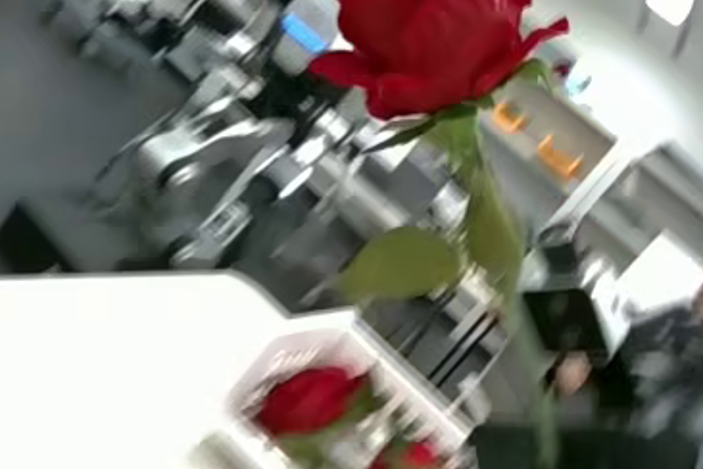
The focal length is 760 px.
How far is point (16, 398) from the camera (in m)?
0.574
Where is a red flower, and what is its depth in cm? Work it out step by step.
Location: (310, 400)
Edges: (297, 373), (325, 428)
Span in the image = √((325 - 297)² + (428 - 373)²) = 62 px
Actual span ≈ 6.2 cm
Depth = focal length · actual span / span in the image = 760 · 6.2 / 62 = 76.0 cm
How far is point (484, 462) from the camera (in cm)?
34.2
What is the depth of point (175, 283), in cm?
96.3
